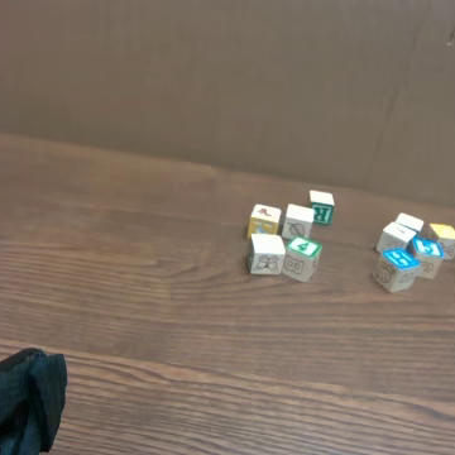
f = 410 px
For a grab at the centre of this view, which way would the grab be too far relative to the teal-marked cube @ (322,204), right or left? Left
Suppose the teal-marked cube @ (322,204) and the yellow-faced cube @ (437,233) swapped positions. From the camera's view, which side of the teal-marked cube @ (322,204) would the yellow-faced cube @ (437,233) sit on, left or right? Left
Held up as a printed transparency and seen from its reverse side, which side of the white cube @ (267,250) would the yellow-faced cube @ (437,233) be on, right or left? Left
